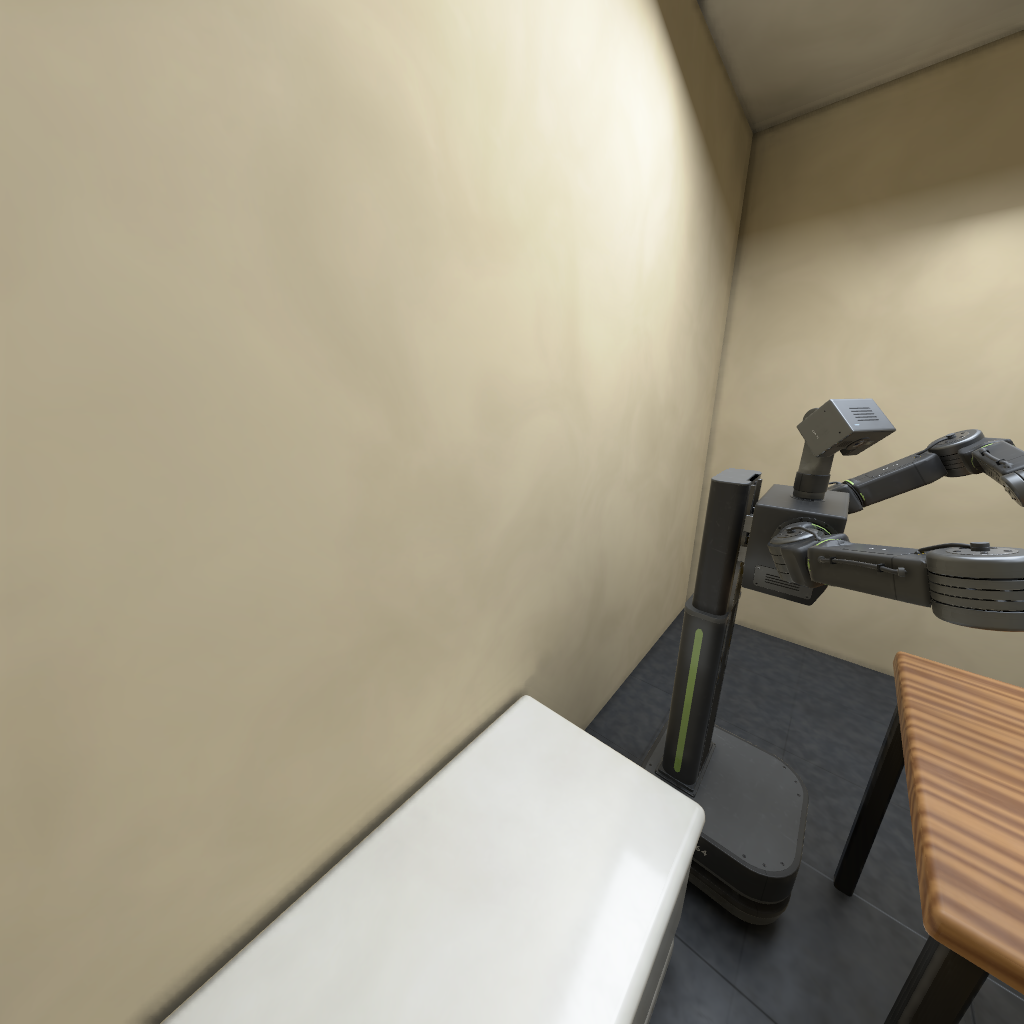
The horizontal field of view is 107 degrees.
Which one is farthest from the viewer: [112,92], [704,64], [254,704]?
[704,64]

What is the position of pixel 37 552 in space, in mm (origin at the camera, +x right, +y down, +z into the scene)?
(-526, 45, 418)

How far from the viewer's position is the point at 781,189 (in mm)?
1871

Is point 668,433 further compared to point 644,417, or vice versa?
point 668,433

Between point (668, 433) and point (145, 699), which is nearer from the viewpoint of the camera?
point (145, 699)

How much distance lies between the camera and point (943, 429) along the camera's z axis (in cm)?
170.3

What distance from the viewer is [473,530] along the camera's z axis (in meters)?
0.93

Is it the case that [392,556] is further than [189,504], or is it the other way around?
[392,556]

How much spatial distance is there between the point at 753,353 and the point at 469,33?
6.587 feet

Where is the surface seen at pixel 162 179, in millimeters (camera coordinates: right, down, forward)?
(-403, -384, 435)

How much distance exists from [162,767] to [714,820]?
1.37 metres

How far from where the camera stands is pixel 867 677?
6.613ft

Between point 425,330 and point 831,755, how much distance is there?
2217mm

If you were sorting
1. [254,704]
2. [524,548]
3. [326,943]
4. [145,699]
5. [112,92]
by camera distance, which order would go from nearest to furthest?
[112,92], [145,699], [254,704], [326,943], [524,548]

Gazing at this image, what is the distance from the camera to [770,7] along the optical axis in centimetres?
127.1

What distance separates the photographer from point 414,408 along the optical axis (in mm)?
740

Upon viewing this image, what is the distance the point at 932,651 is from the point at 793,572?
203.3 centimetres

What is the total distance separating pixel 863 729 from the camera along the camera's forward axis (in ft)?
5.60

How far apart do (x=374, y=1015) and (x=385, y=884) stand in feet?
0.56

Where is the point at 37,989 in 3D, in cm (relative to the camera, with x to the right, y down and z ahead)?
(-61.3, 61.7, 48.7)

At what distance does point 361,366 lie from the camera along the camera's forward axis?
64.7 cm

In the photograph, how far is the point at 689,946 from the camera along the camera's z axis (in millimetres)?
1045

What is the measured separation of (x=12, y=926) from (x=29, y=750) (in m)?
0.23
